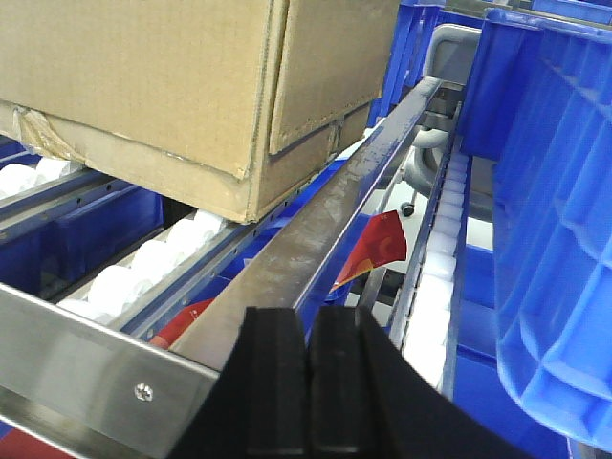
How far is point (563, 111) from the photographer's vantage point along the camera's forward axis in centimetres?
30.9

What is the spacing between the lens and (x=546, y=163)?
0.31 meters

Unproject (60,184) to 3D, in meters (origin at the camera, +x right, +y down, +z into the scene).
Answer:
(-0.198, -0.024, 0.387)

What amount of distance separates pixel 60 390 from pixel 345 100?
340mm

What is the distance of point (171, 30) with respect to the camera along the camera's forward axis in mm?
302

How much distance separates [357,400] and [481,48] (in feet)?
1.93

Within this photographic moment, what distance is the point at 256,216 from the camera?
0.35 m

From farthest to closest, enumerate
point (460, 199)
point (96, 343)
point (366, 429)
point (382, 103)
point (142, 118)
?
point (382, 103), point (460, 199), point (142, 118), point (96, 343), point (366, 429)

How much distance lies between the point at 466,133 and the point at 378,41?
0.653ft

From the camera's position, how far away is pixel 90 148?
38.0 centimetres

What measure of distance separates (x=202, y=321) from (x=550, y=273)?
0.569 feet

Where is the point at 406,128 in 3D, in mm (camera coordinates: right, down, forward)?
(129, -109, 603)

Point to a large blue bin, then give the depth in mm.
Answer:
(555, 211), 253 mm

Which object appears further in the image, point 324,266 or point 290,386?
point 324,266

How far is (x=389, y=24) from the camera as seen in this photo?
52.5 cm

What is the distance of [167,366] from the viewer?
0.625 feet

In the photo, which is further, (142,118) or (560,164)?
(142,118)

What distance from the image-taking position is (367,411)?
7.8 centimetres
